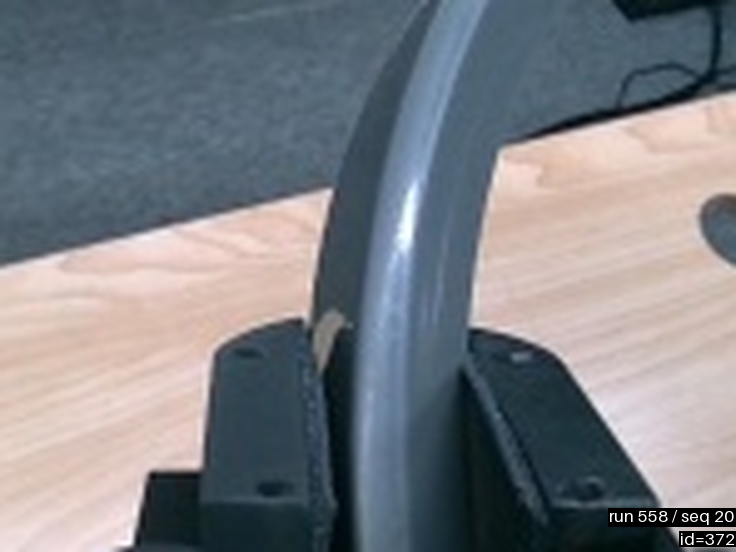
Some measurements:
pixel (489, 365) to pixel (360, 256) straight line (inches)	0.6
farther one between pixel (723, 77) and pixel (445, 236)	pixel (723, 77)
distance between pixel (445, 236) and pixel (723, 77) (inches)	66.9
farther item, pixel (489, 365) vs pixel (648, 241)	pixel (648, 241)
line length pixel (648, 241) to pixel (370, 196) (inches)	18.9
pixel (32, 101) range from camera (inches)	53.3
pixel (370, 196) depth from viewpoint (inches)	4.0
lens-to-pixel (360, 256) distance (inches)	3.9
